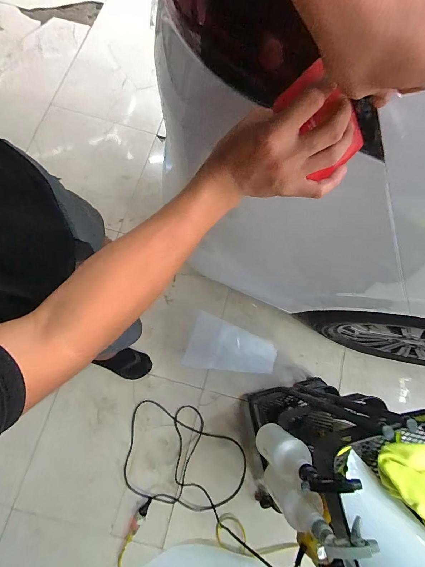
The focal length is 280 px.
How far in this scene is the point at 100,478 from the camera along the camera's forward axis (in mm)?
1113

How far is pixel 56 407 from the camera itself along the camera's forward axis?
3.903 feet

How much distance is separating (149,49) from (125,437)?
6.555 ft

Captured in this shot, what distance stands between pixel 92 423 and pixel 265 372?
759 millimetres

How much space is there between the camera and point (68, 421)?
3.846 feet

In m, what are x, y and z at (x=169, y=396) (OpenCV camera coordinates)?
(-0.185, 0.481, 1.197)

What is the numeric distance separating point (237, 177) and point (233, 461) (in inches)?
47.22

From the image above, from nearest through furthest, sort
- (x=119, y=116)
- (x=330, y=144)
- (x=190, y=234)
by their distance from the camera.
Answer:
1. (x=330, y=144)
2. (x=190, y=234)
3. (x=119, y=116)

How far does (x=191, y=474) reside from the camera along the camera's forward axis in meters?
1.084

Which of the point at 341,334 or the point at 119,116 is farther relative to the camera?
the point at 119,116

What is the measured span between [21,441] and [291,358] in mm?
1172

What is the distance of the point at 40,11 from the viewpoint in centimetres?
167.5

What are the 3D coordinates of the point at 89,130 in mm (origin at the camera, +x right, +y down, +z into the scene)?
(-651, -807, 1489)

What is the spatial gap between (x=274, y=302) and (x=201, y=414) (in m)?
0.591

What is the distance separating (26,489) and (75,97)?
1.852 metres

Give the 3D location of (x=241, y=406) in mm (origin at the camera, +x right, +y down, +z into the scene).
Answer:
(124, 531, 1214)

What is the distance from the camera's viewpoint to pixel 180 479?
1.069m

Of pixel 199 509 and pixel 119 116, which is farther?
pixel 119 116

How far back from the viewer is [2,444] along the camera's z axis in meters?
1.132

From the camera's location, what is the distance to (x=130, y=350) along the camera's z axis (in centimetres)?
122.9

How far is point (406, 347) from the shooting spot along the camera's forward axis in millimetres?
1117

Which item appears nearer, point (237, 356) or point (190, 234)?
point (190, 234)

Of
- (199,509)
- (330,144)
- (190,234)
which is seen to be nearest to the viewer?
(330,144)
